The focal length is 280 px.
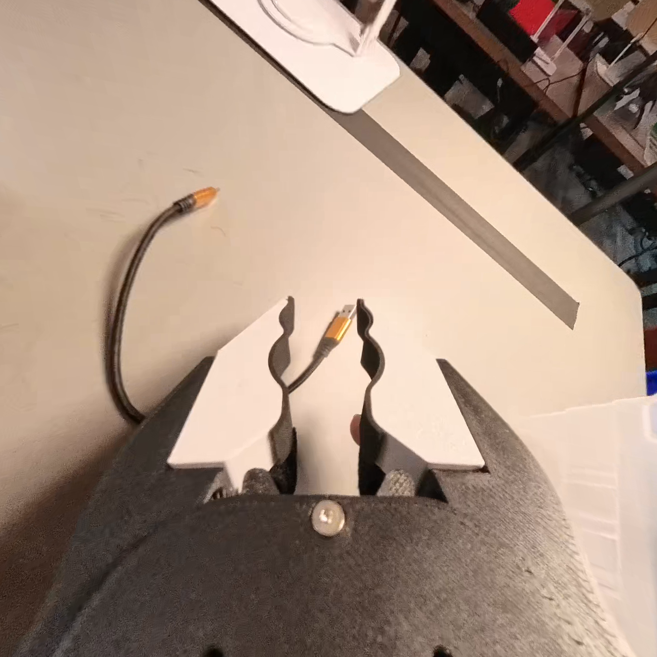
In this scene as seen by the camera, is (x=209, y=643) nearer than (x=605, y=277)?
Yes

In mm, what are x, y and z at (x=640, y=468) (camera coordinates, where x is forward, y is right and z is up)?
(135, 153, -69)

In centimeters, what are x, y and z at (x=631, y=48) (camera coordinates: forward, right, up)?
(121.5, 133.4, 123.5)

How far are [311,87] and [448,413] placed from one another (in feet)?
1.073

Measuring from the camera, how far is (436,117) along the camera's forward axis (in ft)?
1.142

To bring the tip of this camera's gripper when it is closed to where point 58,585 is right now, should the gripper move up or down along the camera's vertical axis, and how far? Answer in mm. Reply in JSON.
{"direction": "down", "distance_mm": 56}

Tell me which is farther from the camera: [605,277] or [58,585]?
[605,277]

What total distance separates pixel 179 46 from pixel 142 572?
1.122 feet

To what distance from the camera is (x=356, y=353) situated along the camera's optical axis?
199 millimetres

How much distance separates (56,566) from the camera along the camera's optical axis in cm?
11.4

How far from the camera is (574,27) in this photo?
46.93 inches

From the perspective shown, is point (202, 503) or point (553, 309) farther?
point (553, 309)

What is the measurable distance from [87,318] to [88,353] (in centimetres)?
1.9

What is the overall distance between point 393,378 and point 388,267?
0.550 ft

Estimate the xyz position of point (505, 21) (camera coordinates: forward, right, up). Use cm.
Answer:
(100.4, 64.4, 111.8)

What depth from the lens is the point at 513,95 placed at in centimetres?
112.0

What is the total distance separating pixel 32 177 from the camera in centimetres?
15.7

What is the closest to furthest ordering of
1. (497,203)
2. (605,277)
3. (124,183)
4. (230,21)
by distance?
(124,183) < (230,21) < (497,203) < (605,277)

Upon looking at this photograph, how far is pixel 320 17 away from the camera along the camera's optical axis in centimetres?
30.4

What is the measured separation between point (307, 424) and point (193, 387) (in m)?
0.101

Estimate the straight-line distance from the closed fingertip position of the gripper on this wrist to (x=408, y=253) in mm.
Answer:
136

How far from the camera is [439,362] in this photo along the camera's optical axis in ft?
0.313

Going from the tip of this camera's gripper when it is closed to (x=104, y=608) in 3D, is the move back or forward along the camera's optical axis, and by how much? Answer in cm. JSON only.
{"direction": "back", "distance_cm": 11.4}

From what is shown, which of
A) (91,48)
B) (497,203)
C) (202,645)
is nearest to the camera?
(202,645)

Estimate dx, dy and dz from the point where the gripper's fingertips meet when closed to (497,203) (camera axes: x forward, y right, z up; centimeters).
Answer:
(18.4, 20.8, 14.0)

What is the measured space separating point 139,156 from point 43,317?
121 mm

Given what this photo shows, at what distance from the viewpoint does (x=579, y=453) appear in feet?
0.539
